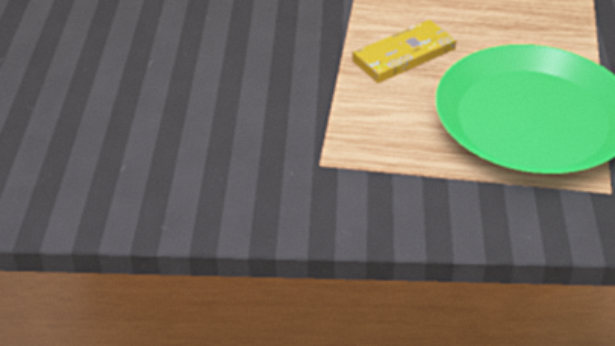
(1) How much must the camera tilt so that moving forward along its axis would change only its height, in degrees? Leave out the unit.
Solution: 46
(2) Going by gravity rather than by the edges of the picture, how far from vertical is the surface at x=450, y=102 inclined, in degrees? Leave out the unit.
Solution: 53
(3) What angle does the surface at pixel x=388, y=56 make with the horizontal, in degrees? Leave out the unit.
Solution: 0
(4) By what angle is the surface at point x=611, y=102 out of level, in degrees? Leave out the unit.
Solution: 37
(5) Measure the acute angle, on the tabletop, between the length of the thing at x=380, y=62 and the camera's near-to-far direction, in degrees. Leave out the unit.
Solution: 57
